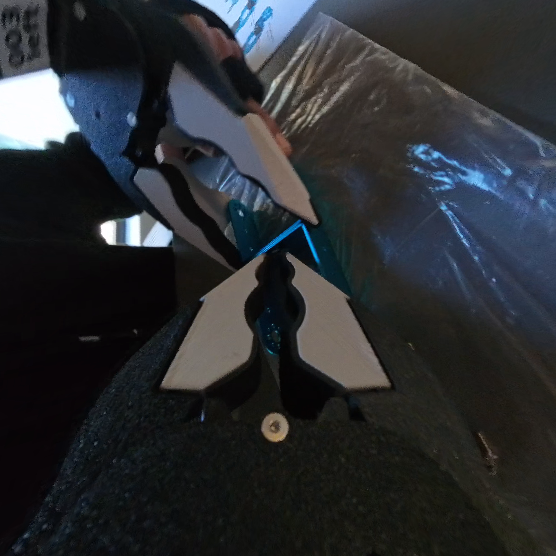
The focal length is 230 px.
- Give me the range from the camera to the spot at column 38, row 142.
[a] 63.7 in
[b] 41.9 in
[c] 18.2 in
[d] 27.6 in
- a
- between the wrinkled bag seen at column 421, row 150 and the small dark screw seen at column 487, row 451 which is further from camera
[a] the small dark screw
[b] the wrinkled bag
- b
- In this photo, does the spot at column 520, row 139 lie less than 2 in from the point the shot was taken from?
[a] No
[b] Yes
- a
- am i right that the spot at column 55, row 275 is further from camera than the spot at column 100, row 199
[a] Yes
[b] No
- b
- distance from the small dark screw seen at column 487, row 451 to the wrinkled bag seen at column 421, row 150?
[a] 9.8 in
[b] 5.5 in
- b
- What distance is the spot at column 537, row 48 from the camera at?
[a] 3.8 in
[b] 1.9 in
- a
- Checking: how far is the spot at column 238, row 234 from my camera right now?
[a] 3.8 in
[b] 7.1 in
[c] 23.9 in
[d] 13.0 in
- b
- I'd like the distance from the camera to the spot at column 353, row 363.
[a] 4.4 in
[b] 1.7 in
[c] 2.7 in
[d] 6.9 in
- c
